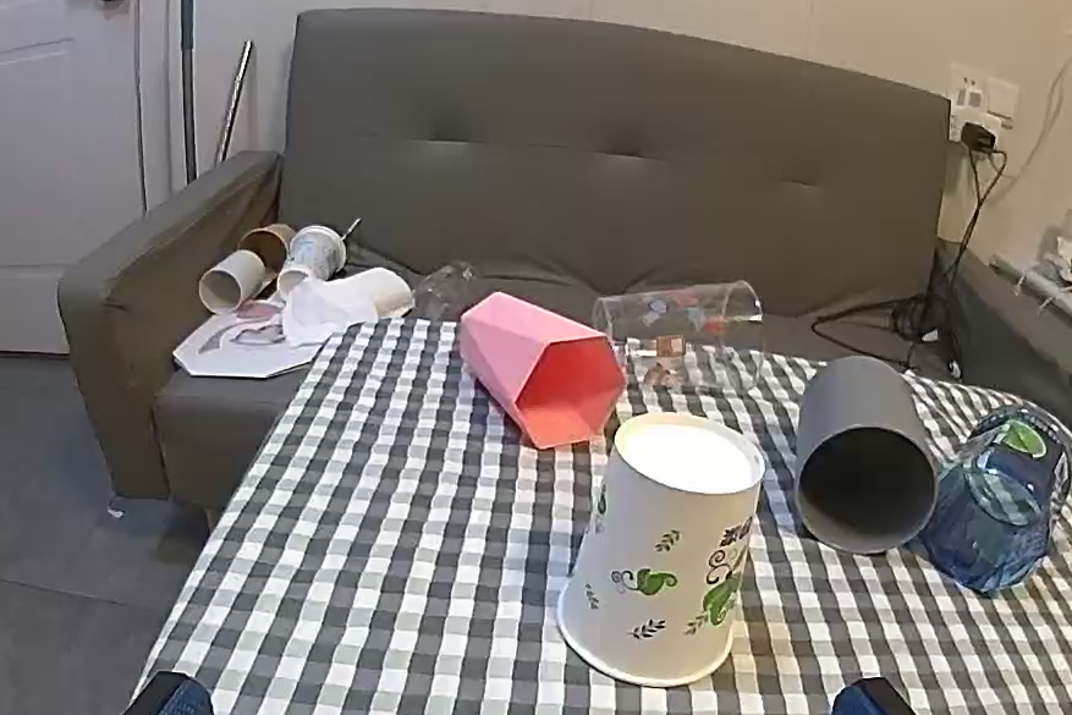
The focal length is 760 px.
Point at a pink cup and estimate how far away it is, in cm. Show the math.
Position in the image: (542, 368)
Edges: (496, 401), (587, 327)
Size in pixels = sqrt((587 - 496)^2 + (401 - 327)^2) = 117 px
Physical size ≈ 6.0 cm
Depth = focal length * physical size / size in pixels = 760 * 6.0 / 117 = 39.0 cm
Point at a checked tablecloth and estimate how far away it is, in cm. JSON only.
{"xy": [425, 633], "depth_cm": 28.0}
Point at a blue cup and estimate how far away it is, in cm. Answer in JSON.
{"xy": [1001, 501], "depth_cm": 30.2}
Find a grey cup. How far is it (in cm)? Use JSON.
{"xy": [862, 451], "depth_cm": 38.7}
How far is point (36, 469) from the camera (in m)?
1.179
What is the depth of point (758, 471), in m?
0.247
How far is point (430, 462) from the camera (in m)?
0.378
